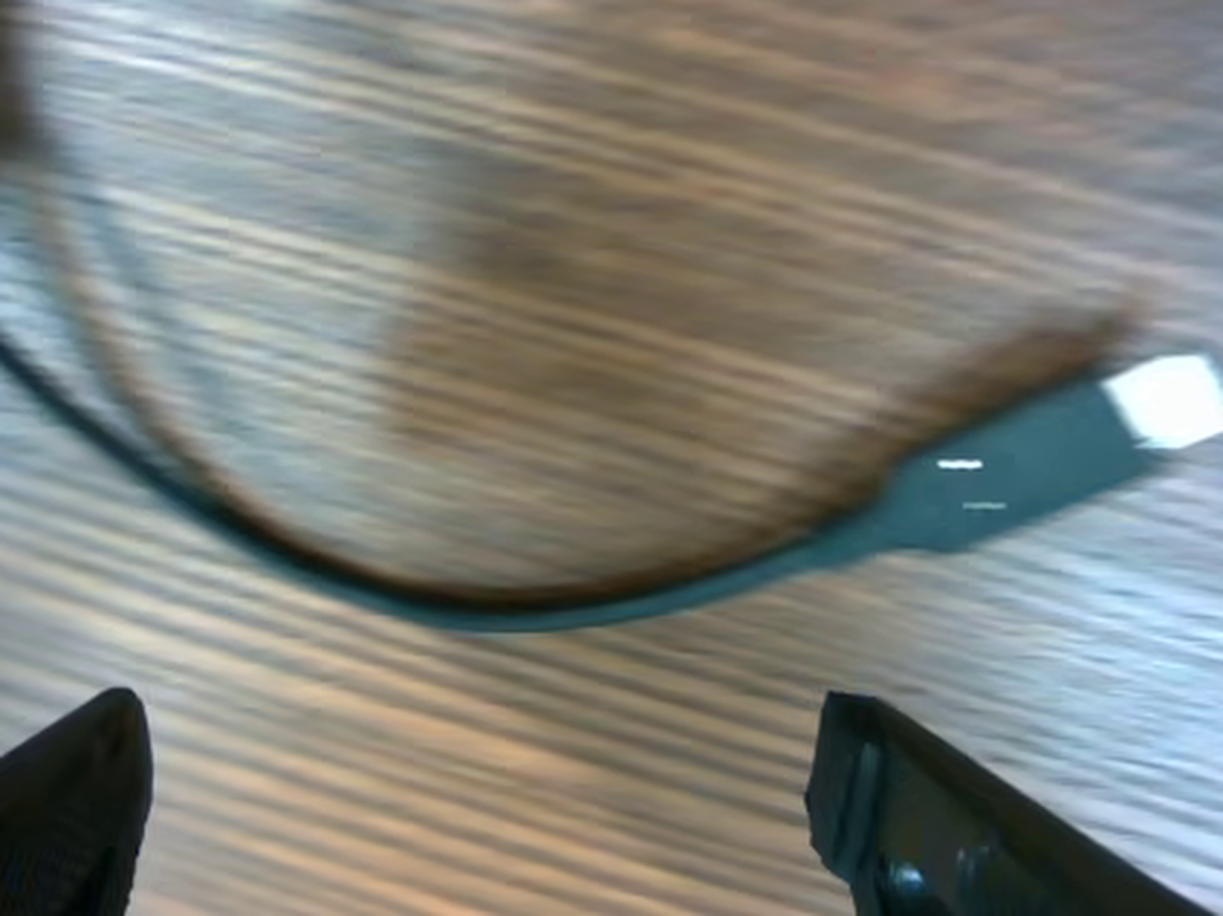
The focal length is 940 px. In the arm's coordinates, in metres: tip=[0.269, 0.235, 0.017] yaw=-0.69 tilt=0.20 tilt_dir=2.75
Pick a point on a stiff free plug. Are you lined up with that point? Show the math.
Stiff free plug: at (1056, 440)
Spot straight below the gripper: (542, 558)
Error right in the picture ≈ 0.052 m
Error up in the picture ≈ 0.028 m
Picture right, in the arm's axes = (cos(yaw), sin(yaw)) = (cos(-0.69), sin(-0.69)) = (0.771, -0.637)
Picture up, in the arm's axes = (-sin(yaw), cos(yaw)) = (0.637, 0.771)
Move = error right · picture right + error up · picture up = 0.052 · (0.771, -0.637) + 0.028 · (0.637, 0.771) = (0.058, -0.012) m
New position = tip + move = (0.269, 0.235) + (0.058, -0.012) = (0.327, 0.223) m
Length of the move = √(0.058² + (-0.012)²) = 0.059 m
Lined up (within 0.02 m)? 0.059 ≥ 0.02, so no
